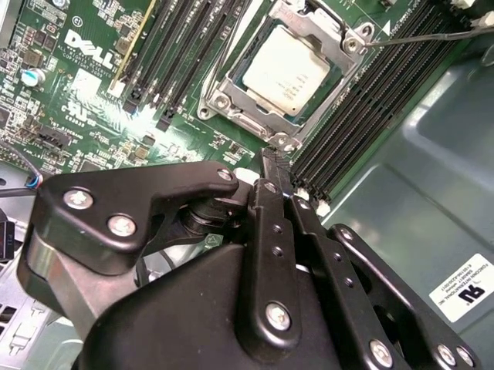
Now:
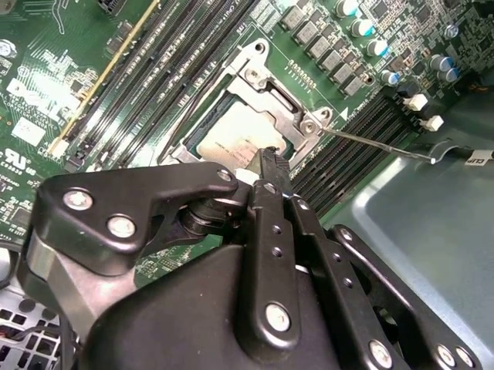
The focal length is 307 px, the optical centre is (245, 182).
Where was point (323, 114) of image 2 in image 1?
[364, 31]
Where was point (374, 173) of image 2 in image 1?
[423, 92]
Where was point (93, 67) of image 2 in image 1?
[138, 8]
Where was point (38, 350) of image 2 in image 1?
hidden
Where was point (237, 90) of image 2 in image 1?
[278, 14]
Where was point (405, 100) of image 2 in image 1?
[453, 0]
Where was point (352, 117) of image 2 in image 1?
[395, 31]
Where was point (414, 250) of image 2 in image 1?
[478, 153]
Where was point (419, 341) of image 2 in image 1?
on the gripper
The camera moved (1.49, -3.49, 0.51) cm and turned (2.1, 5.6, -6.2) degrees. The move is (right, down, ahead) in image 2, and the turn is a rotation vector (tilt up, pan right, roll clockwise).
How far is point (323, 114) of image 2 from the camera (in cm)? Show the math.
In image 1: (364, 31)
Lens distortion: small
Corrected for the turn = (364, 31) rotated by (-2.1, -5.6, 6.2) degrees = (343, 61)
Parallax in y = 61 − 114 = -53 px
Pixels from centre = 61 − 182 = -121 px
Depth = (focal length × move down − pixels from centre × move ahead) ÷ parallax = (307 × (-3.49) − (-121) × 0.51) ÷ (-53) = (-1071.43 − (-61.71)) ÷ (-53) = -1009.72 ÷ (-53) = 19.1 cm
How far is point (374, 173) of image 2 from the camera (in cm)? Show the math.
In image 1: (423, 92)
Lens distortion: small
Corrected for the turn = (423, 92) rotated by (-2.1, -5.6, 6.2) degrees = (391, 125)
Parallax in y = 125 − 173 = -48 px
Pixels from centre = 125 − 182 = -57 px
Depth = (focal length × move down − pixels from centre × move ahead) ÷ parallax = (307 × (-3.49) − (-57) × 0.51) ÷ (-48) = (-1071.43 − (-29.07)) ÷ (-48) = -1042.36 ÷ (-48) = 21.7 cm
